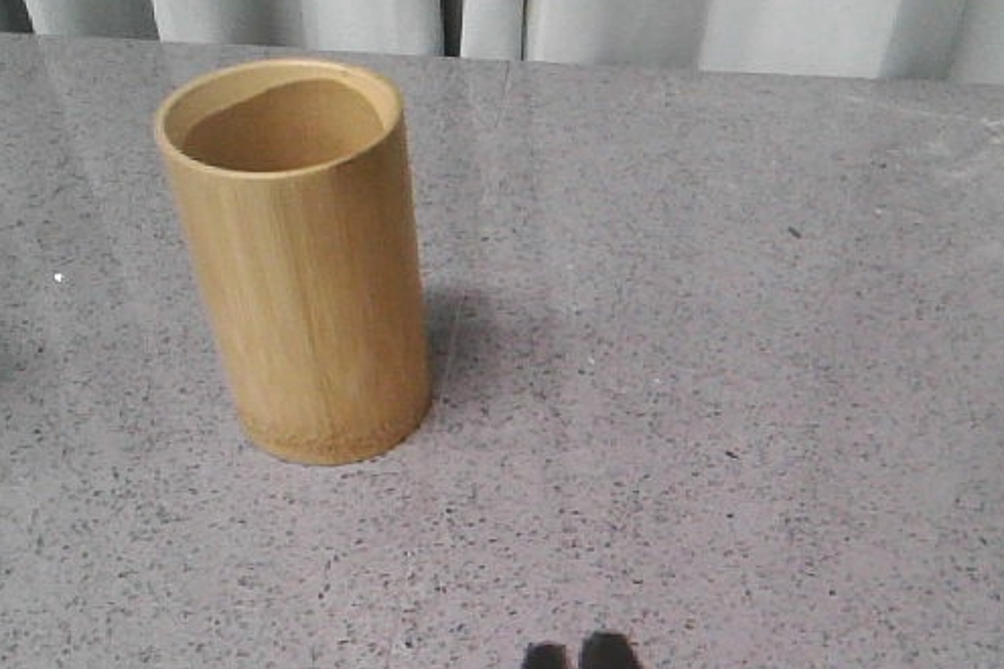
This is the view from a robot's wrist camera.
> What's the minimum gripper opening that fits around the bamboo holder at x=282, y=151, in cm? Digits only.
7.6
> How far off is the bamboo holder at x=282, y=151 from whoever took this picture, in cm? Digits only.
37.6
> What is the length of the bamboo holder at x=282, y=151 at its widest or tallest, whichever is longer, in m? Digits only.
0.147
